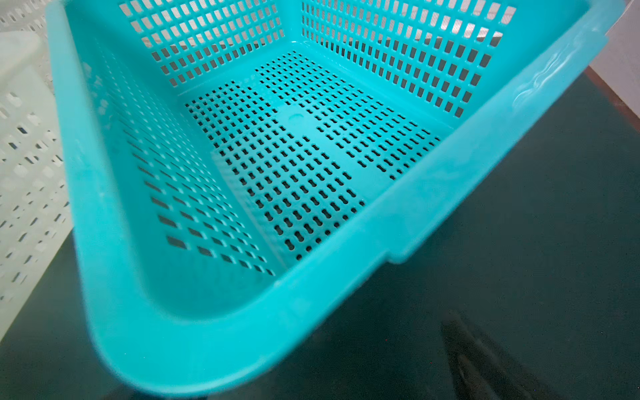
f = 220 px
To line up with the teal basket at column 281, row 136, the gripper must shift left.
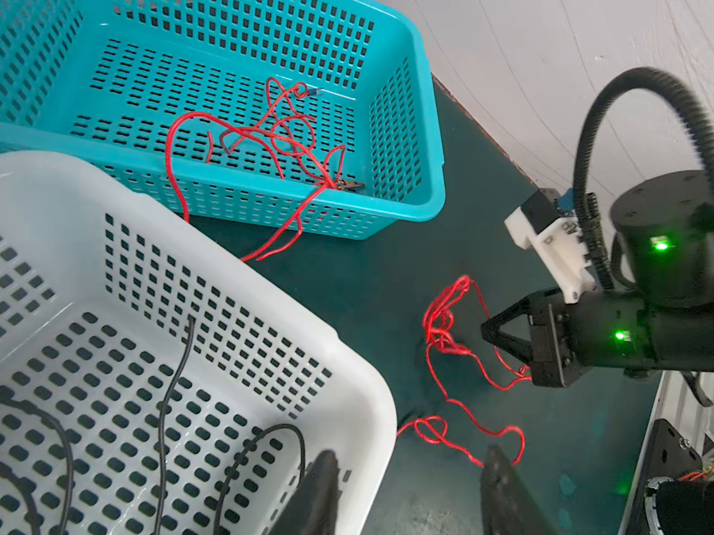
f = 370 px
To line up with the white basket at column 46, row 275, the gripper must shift left.
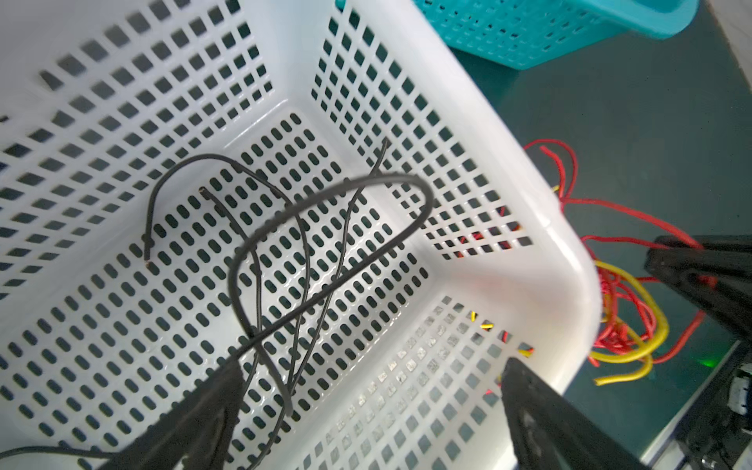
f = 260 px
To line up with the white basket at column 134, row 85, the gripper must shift left.
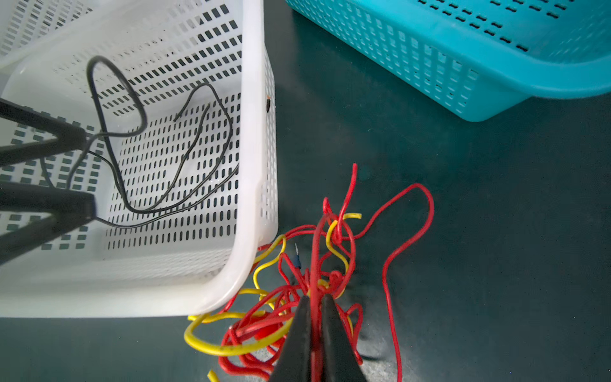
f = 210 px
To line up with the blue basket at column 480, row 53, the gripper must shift right.
